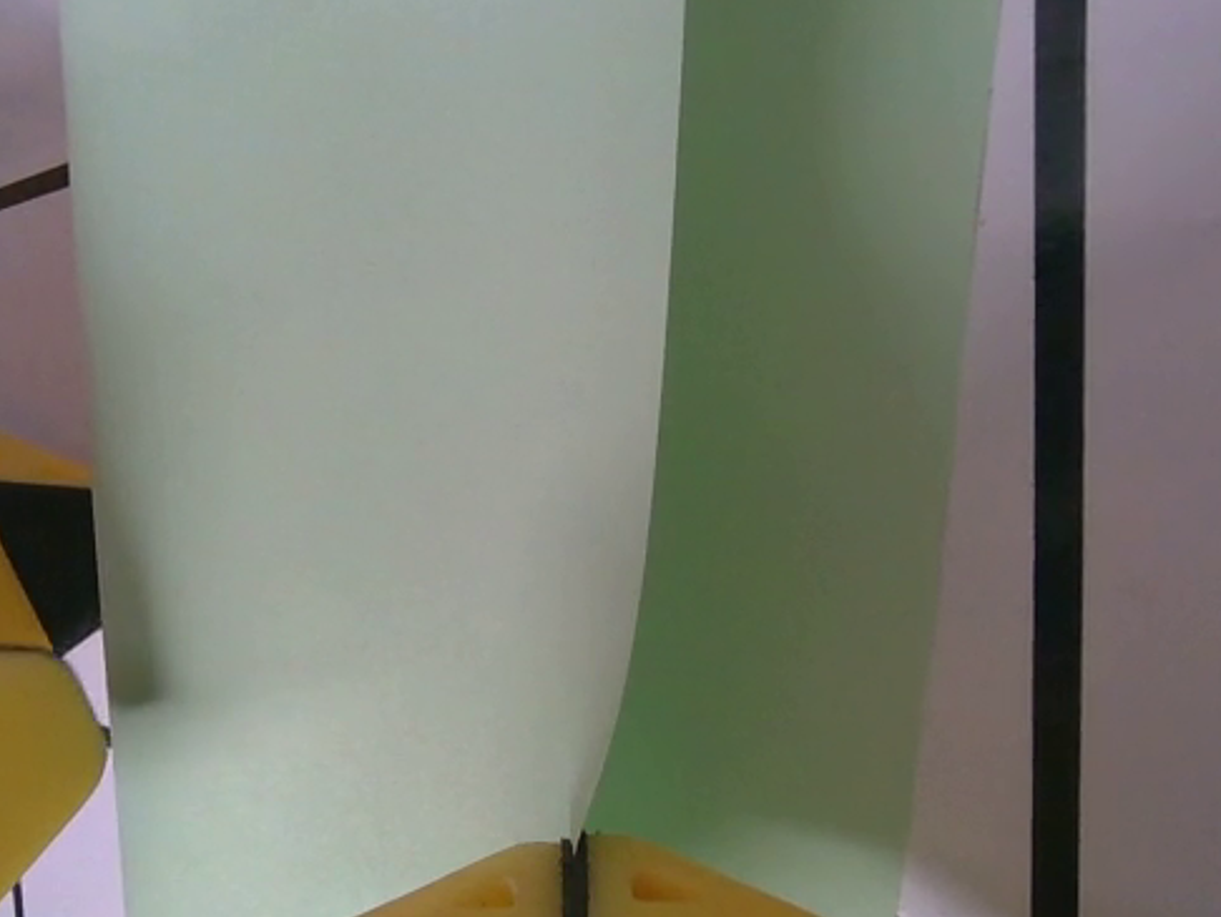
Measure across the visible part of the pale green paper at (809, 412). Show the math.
Real span ~ 3.0 cm
Opposite edges: (663, 396), (953, 429)
Span in pixels = sqrt((953 - 663)**2 + (429 - 396)**2) = 292 px
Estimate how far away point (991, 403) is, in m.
0.09
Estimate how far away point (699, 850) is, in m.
0.11
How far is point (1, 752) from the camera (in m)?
0.09
